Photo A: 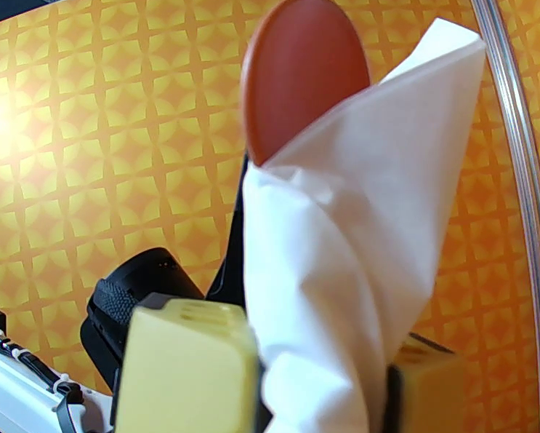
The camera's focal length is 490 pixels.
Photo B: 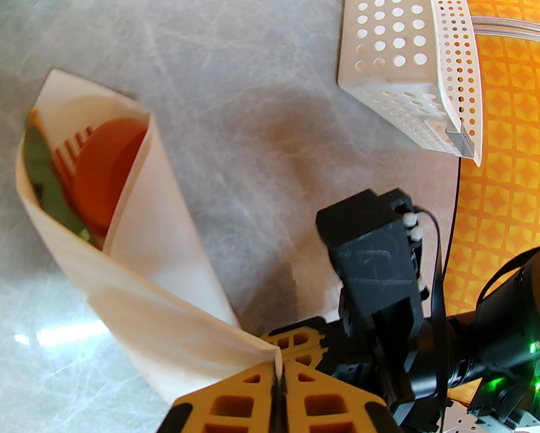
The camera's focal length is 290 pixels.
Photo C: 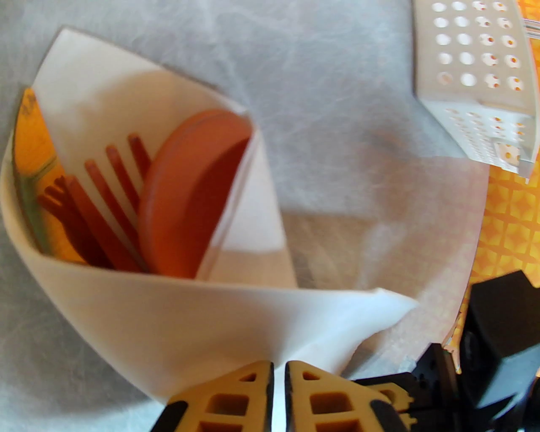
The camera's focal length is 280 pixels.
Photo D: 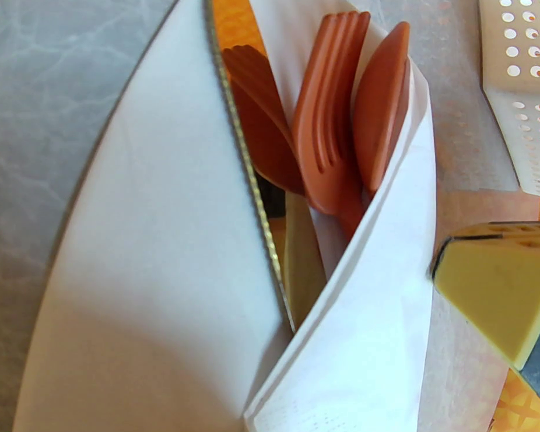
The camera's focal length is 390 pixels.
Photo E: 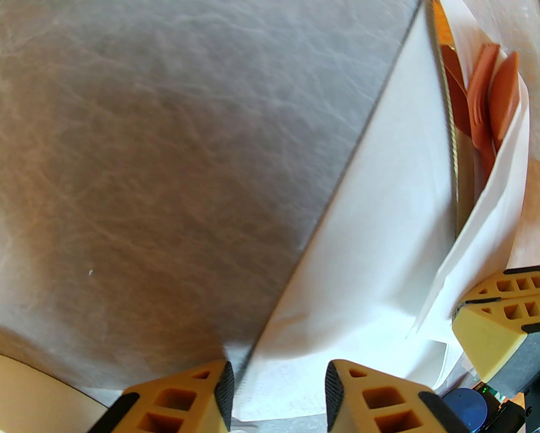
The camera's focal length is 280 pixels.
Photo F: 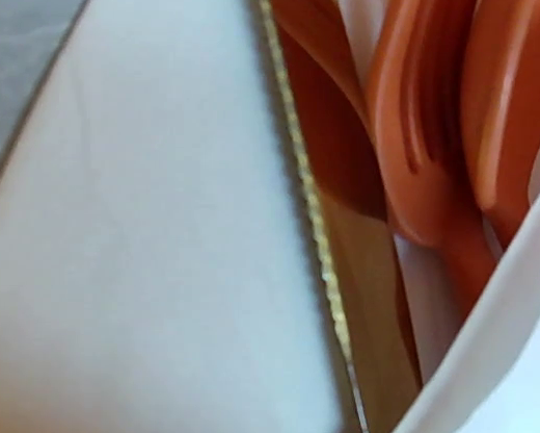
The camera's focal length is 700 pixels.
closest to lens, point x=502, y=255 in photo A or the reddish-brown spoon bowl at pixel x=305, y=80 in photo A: The reddish-brown spoon bowl at pixel x=305, y=80 in photo A
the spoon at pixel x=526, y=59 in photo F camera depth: 79 mm
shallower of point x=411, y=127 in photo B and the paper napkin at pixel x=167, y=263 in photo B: The paper napkin at pixel x=167, y=263 in photo B
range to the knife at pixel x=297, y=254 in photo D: 87 mm
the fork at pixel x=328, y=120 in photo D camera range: 83 mm
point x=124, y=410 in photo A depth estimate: 97 mm
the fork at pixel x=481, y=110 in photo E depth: 83 mm
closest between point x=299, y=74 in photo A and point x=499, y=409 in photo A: Point x=299, y=74 in photo A
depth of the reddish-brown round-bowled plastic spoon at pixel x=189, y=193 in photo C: 67 mm
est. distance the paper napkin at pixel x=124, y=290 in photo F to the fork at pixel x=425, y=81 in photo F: 43 mm
